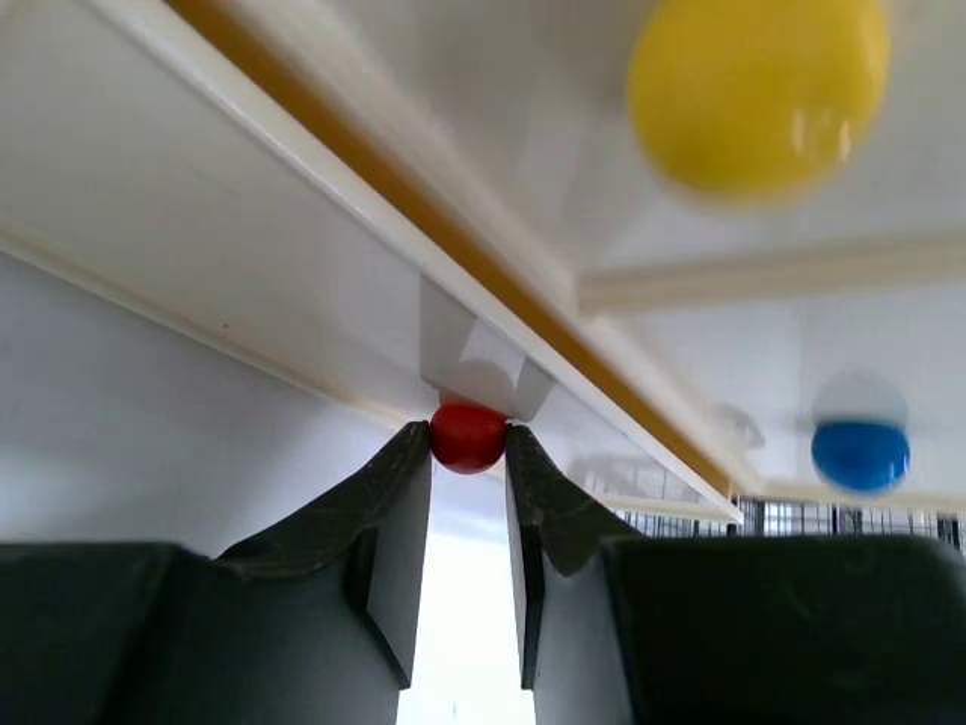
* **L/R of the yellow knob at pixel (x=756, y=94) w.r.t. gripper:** Right.
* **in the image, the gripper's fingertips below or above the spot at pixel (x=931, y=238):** Below.
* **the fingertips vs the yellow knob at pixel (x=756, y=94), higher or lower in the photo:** Lower.
